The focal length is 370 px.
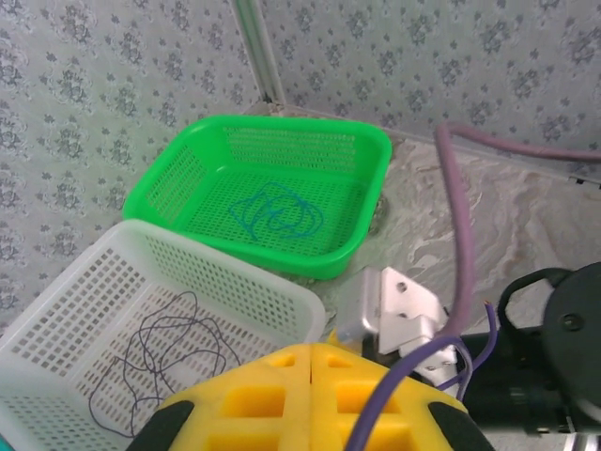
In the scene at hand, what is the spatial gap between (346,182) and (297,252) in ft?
0.507

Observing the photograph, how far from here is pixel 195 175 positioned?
67.2 cm

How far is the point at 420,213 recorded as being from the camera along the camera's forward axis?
0.562 metres

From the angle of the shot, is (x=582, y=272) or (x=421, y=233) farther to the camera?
(x=421, y=233)

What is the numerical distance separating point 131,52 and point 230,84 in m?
0.232

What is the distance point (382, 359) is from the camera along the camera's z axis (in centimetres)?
17.5

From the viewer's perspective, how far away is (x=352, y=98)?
0.773 m

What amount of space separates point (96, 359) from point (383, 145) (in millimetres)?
501

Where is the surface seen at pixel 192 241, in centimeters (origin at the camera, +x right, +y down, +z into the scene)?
(-14.3, 1.9, 47.0)

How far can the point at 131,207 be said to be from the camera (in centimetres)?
55.6

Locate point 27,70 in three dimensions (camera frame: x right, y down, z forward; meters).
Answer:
(-0.383, -0.214, 0.503)

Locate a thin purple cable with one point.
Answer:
(378,396)

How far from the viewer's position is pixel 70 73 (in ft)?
1.788

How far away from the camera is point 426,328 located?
0.610ft

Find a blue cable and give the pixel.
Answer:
[277,211]

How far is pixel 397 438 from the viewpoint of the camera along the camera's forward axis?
0.059 meters

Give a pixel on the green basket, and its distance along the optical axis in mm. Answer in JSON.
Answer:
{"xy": [282, 258], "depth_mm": 437}

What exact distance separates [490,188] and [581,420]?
0.443 metres

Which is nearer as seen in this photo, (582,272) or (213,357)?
(582,272)
